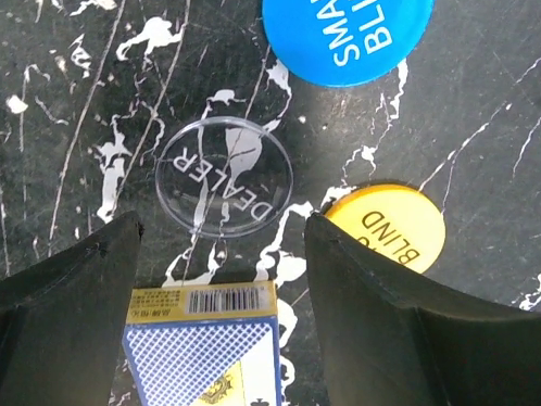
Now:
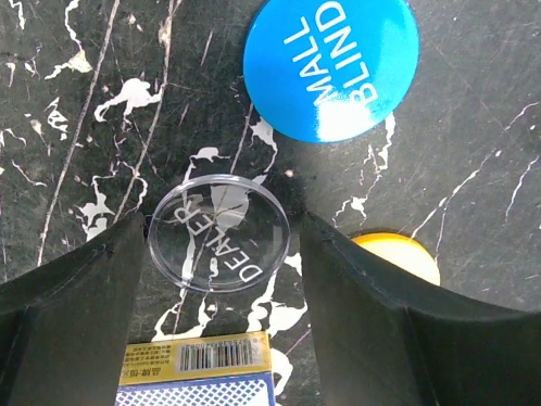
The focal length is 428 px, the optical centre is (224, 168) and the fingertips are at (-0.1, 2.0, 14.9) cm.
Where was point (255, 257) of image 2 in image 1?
[266, 197]
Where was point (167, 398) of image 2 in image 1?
[176, 339]
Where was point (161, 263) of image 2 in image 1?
[172, 212]
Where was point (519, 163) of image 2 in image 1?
[529, 117]
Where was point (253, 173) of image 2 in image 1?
[267, 117]
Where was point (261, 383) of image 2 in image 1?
[266, 327]
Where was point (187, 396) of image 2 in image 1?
[195, 337]
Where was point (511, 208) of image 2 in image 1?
[518, 164]
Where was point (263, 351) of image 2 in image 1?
[269, 298]
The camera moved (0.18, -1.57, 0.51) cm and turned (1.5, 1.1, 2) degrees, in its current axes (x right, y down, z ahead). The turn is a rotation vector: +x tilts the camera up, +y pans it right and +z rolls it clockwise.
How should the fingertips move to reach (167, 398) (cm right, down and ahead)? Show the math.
Same point in image 1: (176, 339)
Lens distortion: small
With the camera's turn undone = (176, 339) rotated by (-1.5, -1.1, -2) degrees = (173, 354)
Shift in y = 354 - 398 = -44 px
Pixels from centre = 354 - 168 = 186 px
Depth = (focal length * move down - pixels from centre * move ahead) / shift = (428 * (-1.57) - 186 * 0.51) / (-44) = (-671.96 - 94.86) / (-44) = -766.82 / (-44) = 17.4 cm
Right of the camera ~ -2.3 cm
Down from the camera ~ 9.5 cm
From the fingertips = (right, down, depth) - fingertips = (-2.3, 9.5, 17.4) - (-0.1, 2.0, 14.9) = (-2.2, 7.5, 2.5) cm
Between the fingers? no
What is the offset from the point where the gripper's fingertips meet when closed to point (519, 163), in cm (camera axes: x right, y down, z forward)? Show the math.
Same point in image 1: (529, 117)
Lens distortion: small
With the camera's turn undone = (529, 117) rotated by (-1.5, -1.1, -2) degrees = (514, 119)
Shift in y = 119 - 163 = -44 px
Pixels from centre = 119 - 168 = -49 px
Depth = (focal length * move down - pixels from centre * move ahead) / shift = (428 * (-1.57) - (-49) * 0.51) / (-44) = (-671.96 - (-24.99)) / (-44) = -646.97 / (-44) = 14.7 cm
Right of the camera ~ 10.3 cm
Down from the camera ~ -0.2 cm
From the fingertips = (right, down, depth) - fingertips = (10.3, -0.2, 14.7) - (-0.1, 2.0, 14.9) = (10.4, -2.2, -0.2) cm
Between the fingers? no
